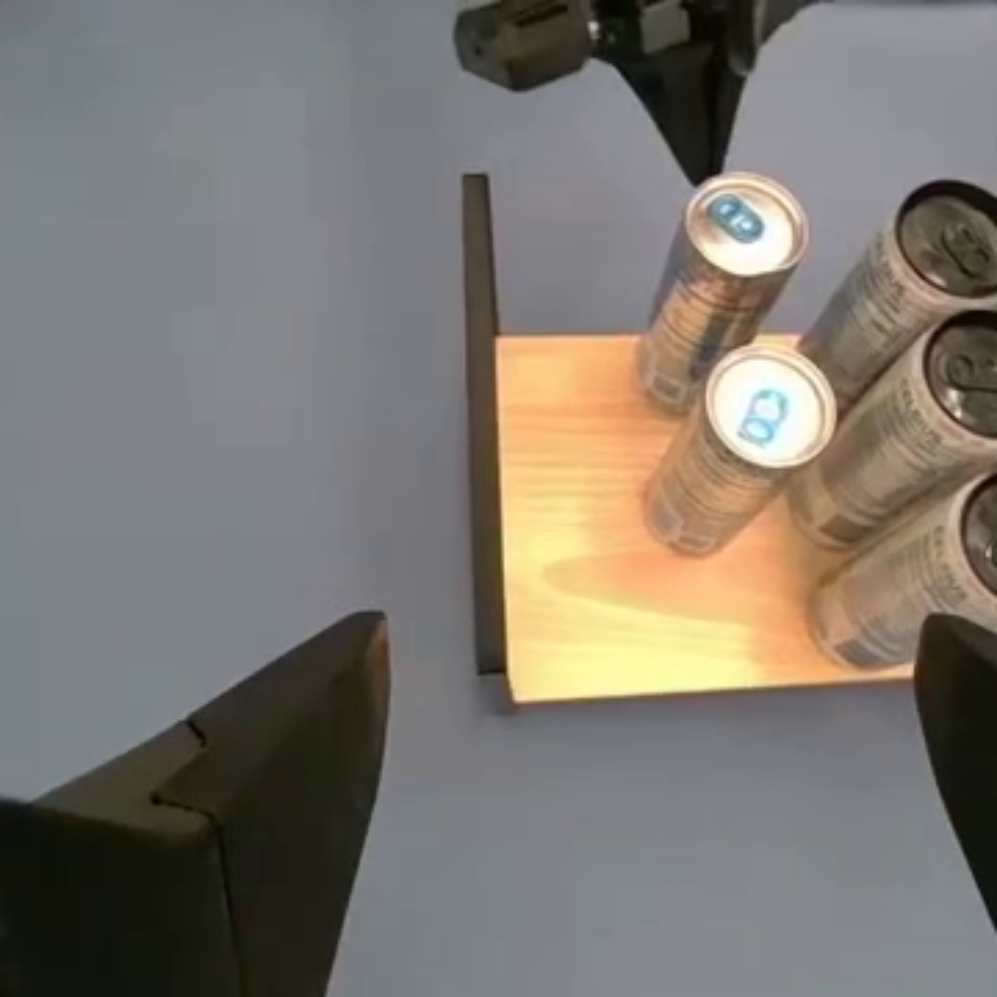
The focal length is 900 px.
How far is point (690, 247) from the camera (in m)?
0.371
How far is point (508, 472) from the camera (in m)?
0.468
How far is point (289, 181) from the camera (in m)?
0.551
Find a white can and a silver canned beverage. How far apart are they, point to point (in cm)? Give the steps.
White can: at (992, 558), depth ≈ 33.3 cm
Silver canned beverage: at (757, 427), depth ≈ 35.4 cm
Offset across the image ≈ 9.8 cm
Depth offset = 35.4 - 33.3 = 2.1 cm
Total distance = √(offset across the image² + depth offset²) = √(9.8² + 2.1²) = 10.0 cm
